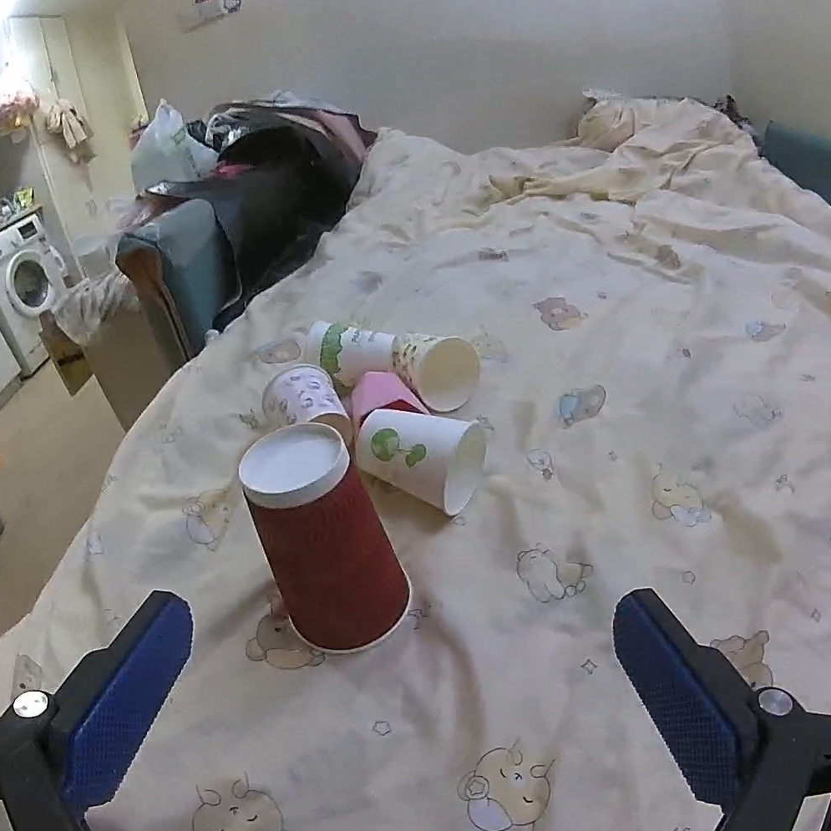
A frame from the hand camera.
**Question:** For a person standing opposite the camera and facing it, which side of the tree-print cup located at (429, 456) is the white lid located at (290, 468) on from their point of view, left or right?
**Answer:** right

**Question:** Suppose the white lid gets bumped rightward in the photo. Does that move it toward the centre?
**Answer:** yes

